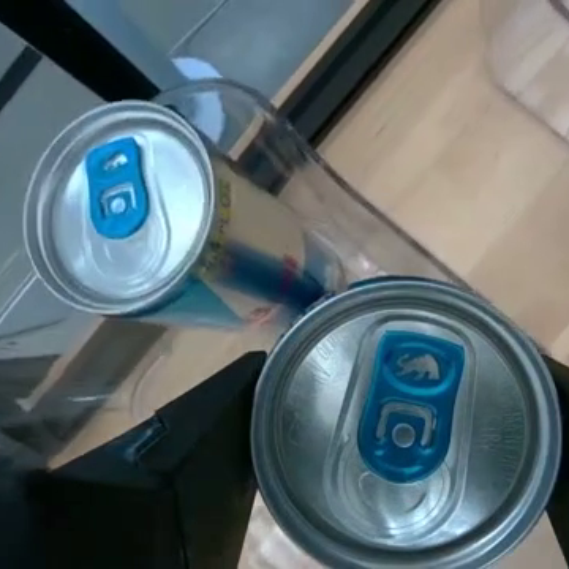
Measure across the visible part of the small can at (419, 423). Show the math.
Physical size ≈ 5.0 cm
Edges: (253, 423), (560, 423)
Size in pixels = 560 - 253 = 307 px
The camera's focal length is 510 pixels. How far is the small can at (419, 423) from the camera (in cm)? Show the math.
Depth = focal length × physical size / size in pixels = 510 × 5.0 / 307 = 8.3 cm
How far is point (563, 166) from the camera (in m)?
0.228
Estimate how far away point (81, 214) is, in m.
0.119
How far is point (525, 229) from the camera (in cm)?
22.9
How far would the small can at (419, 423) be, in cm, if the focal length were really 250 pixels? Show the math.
Depth = focal length × physical size / size in pixels = 250 × 5.0 / 307 = 4.1 cm
